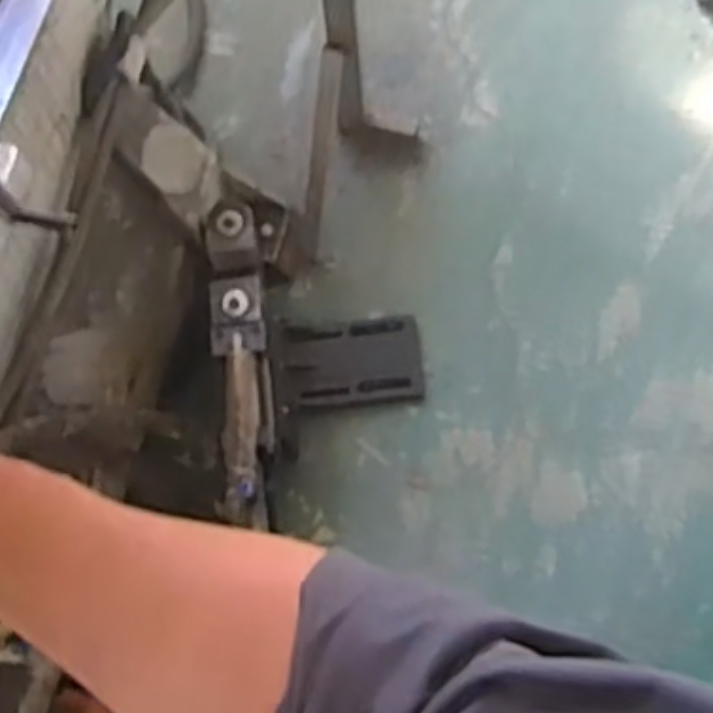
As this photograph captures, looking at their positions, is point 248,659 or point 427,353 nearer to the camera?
point 248,659

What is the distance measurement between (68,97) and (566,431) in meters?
0.82

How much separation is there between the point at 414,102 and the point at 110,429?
73.7 cm

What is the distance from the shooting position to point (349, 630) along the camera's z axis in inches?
16.09

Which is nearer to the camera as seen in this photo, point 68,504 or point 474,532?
point 68,504

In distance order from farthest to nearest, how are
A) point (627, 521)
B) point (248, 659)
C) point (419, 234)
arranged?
point (419, 234), point (627, 521), point (248, 659)

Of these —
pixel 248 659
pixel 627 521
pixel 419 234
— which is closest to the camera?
pixel 248 659

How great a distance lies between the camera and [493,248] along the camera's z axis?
5.526ft

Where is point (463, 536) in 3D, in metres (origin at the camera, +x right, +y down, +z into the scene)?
(0.151, 0.255, 1.551)

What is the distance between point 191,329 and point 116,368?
0.502 ft

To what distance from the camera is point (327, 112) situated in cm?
161.8

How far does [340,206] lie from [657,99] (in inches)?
21.76

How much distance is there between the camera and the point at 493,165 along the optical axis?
1726 mm

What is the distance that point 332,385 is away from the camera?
5.301 feet

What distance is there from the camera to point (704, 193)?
66.64 inches

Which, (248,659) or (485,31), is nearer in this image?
(248,659)

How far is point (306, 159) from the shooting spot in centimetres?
171.9

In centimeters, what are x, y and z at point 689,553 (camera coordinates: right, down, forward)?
(45.5, 27.0, 150.1)

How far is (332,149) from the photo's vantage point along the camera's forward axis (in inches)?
64.99

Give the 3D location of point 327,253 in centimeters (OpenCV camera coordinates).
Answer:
(-4.5, -15.7, 168.6)

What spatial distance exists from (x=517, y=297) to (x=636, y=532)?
1.283 ft

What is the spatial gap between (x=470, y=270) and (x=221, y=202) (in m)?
0.40

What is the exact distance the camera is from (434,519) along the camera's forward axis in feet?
5.13
